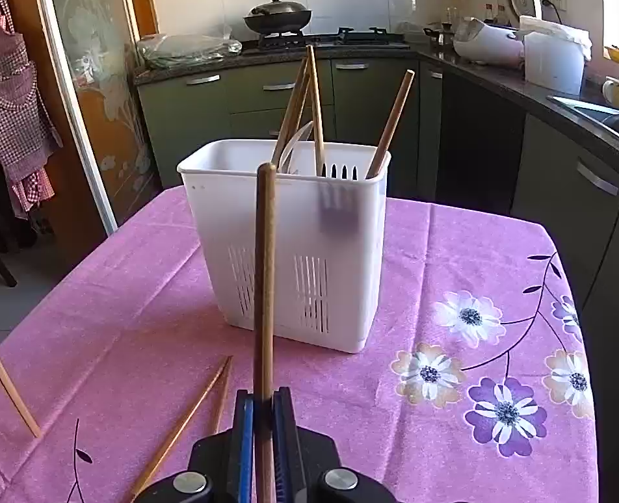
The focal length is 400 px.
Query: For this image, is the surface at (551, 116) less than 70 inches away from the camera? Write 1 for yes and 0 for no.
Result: 1
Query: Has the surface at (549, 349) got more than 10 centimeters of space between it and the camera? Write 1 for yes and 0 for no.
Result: 1
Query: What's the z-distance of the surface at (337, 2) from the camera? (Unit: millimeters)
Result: approx. 1934 millimeters
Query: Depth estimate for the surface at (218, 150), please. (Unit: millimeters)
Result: approx. 315 millimeters
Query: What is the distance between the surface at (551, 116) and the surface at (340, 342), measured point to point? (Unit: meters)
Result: approx. 0.811 meters
